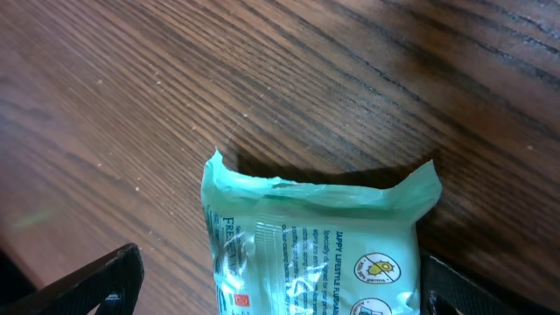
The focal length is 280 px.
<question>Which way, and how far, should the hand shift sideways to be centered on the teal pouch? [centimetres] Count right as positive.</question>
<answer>+1.2</answer>
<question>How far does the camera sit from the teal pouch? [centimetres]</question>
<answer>8.7</answer>
